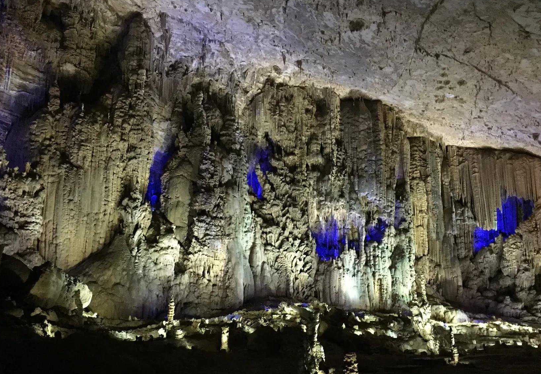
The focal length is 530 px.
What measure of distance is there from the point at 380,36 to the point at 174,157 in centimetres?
755

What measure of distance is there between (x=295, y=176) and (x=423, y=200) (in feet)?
20.1

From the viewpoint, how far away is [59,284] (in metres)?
11.8

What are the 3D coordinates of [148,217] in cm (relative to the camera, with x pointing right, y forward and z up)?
(-365, 1578, -90)

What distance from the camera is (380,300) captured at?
19.1 meters

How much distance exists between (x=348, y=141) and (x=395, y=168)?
7.57 feet

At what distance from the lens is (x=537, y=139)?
2174cm

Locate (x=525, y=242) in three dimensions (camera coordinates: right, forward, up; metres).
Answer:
(11.39, 23.51, -2.48)

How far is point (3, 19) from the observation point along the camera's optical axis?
14.6m

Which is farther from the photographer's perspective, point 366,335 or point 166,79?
point 166,79

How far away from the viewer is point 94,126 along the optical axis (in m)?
15.3

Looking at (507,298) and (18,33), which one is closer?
(18,33)

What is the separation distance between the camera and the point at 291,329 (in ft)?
44.8

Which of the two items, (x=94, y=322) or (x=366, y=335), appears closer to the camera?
(x=94, y=322)

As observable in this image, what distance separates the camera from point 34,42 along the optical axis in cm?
1521

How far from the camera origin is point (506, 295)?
23.1 metres

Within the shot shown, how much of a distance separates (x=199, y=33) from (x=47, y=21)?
451 cm

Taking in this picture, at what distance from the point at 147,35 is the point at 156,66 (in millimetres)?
1070

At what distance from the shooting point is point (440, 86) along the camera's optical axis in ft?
60.8

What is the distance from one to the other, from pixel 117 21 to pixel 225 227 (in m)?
7.32

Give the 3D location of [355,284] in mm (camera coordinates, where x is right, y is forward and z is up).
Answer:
(3065, 19042, -3497)

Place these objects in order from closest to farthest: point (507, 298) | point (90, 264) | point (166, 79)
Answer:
point (90, 264), point (166, 79), point (507, 298)

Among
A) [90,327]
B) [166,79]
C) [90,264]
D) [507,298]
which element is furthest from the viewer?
[507,298]
